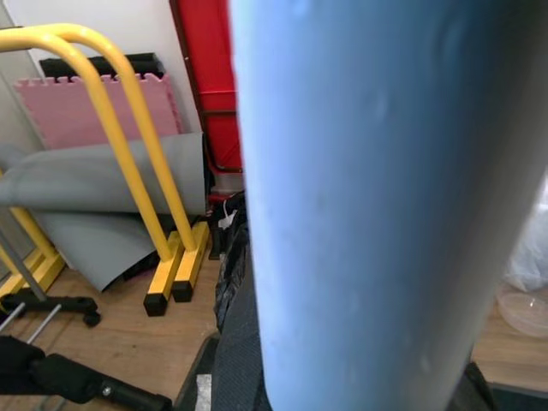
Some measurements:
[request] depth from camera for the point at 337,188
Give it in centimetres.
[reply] Somewhere near 3.9cm.
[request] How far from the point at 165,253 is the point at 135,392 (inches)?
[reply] Around 14.7in, point to point.
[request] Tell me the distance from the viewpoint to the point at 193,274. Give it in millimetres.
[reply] Its depth is about 1039mm.
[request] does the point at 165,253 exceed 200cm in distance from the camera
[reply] Nope
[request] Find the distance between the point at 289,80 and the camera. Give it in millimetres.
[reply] The point at 289,80 sits about 37mm away.
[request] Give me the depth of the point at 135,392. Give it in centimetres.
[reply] Estimated at 75.3cm.
